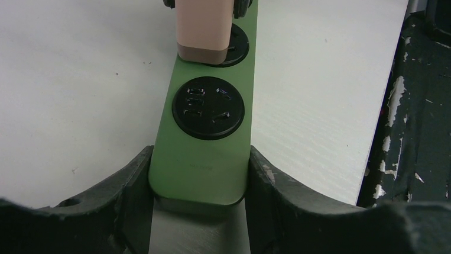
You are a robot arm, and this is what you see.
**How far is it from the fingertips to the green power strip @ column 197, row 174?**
It's 3.7 centimetres.

